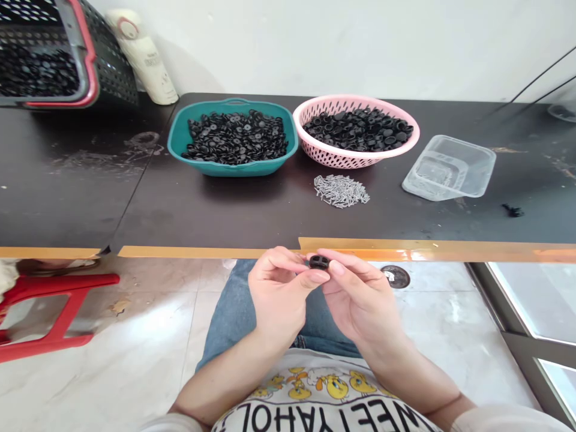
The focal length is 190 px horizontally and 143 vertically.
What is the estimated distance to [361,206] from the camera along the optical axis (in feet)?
1.224

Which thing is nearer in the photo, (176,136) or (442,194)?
(176,136)

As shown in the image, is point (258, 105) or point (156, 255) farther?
point (258, 105)

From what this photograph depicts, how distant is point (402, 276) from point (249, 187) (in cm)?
116.2

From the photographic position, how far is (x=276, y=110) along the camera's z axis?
0.367 meters

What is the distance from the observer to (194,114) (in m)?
0.351

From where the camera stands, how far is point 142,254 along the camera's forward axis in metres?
0.271

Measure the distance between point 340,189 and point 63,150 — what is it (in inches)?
23.21

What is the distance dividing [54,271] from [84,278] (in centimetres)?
14.7

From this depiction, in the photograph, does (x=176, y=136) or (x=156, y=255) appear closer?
(x=156, y=255)

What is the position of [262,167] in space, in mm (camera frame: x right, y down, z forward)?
(-44, -106, 309)

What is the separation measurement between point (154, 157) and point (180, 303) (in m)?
0.920

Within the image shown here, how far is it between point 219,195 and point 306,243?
194 millimetres

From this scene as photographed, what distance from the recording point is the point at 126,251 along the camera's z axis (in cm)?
27.2

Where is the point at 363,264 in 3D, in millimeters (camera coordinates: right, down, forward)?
(73, 64, 197)

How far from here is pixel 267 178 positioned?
380 millimetres

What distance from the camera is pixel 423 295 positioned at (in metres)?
1.125

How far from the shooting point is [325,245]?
1.048 ft

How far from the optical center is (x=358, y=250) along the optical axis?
0.322 meters

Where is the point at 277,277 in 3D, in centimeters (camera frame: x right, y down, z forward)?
(-1.2, 8.6, 19.9)

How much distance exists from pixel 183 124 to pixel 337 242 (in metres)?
0.395
